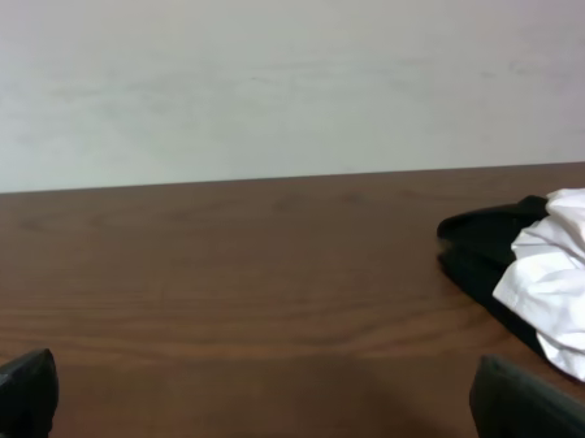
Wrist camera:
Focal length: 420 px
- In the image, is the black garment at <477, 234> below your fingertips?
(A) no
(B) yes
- A
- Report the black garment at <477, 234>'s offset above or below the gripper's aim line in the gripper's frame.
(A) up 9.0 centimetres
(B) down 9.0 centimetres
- B
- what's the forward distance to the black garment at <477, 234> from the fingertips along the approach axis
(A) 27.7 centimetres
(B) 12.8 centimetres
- A
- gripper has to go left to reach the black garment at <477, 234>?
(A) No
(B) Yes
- A
